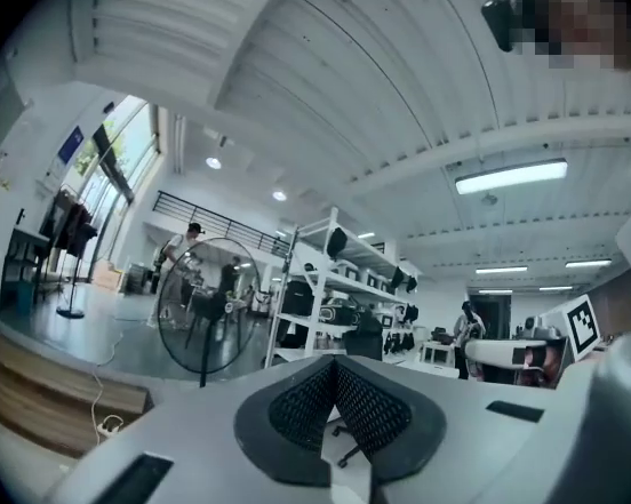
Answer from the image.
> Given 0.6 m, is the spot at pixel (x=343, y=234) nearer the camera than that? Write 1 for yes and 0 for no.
0
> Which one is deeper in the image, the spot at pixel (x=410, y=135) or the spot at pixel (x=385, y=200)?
the spot at pixel (x=385, y=200)
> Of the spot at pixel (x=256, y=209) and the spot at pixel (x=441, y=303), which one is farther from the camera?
the spot at pixel (x=256, y=209)
